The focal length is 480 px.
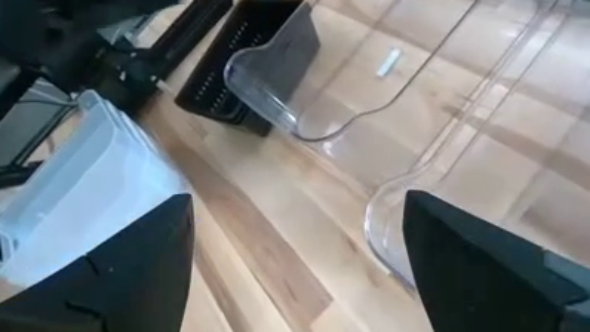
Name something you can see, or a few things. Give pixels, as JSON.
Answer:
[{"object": "small black perforated basket", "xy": [214, 77]}]

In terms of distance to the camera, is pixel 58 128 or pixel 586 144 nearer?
pixel 586 144

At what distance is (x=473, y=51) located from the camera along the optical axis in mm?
448

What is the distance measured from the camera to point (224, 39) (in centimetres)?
57.7

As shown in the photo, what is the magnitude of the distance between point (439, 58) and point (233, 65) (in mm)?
196

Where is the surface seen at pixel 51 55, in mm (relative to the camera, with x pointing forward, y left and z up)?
(310, 166, 75)

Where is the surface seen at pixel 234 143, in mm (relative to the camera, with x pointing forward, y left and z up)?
(563, 72, 27)

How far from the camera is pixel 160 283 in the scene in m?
0.078

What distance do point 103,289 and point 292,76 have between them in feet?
1.595

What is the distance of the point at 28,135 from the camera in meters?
0.928

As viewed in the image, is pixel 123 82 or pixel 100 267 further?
pixel 123 82

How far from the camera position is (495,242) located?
83mm

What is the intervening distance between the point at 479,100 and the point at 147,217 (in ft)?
1.264

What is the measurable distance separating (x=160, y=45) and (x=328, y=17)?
307mm

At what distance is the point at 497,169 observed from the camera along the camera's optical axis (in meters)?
0.386

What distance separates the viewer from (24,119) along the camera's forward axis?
0.981 meters

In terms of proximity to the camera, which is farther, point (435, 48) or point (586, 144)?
point (435, 48)

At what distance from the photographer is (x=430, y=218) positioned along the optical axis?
0.312ft
